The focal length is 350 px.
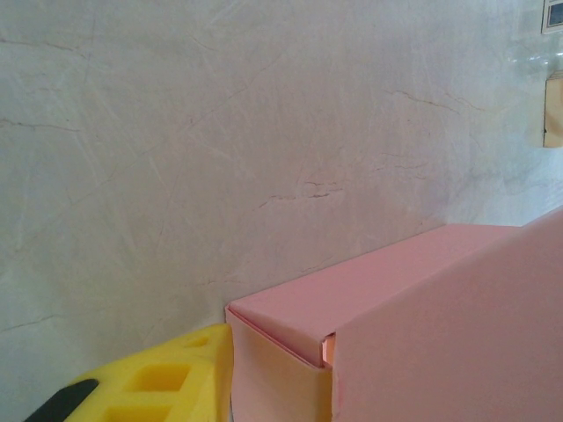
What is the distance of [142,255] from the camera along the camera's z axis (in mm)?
86

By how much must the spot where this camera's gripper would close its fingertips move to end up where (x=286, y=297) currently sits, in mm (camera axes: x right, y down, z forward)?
(2, -9, 12)

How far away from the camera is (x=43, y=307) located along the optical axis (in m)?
0.074

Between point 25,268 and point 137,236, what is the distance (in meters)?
0.023

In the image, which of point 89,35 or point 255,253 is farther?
point 255,253

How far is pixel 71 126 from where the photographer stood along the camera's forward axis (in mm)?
72

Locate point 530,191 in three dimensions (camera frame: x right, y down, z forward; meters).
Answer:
(0.223, -0.018, 0.301)

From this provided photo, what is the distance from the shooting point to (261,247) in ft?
0.364

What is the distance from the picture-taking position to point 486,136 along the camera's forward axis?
0.713ft

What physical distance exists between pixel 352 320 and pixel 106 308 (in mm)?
60

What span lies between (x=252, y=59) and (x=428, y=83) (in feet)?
0.339

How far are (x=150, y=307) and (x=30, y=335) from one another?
0.085 feet

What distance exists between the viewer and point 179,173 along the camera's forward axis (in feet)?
0.293

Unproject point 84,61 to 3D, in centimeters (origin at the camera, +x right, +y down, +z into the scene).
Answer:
(-4.0, -3.2, 7.2)

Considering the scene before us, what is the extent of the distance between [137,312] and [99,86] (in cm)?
5.5

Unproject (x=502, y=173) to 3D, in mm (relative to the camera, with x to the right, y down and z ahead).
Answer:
(164, -28, 248)

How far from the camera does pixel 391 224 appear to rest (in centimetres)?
15.9

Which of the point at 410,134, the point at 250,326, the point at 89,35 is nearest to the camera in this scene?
the point at 89,35

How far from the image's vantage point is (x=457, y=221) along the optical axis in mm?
208

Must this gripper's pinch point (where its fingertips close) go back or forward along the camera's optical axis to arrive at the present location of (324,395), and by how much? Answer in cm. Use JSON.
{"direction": "back", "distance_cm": 1.7}

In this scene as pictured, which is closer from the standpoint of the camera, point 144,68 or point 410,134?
point 144,68

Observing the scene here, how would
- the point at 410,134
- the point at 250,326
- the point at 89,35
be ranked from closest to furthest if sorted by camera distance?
the point at 89,35, the point at 250,326, the point at 410,134

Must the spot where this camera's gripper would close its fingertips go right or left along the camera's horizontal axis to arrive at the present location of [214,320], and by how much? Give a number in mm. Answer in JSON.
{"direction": "left", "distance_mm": 19}

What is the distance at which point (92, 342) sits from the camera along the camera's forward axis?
81 millimetres

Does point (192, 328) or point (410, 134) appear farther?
point (410, 134)

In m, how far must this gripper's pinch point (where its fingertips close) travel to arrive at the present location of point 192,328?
0.026

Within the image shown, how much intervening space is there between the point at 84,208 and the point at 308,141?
7.1 centimetres
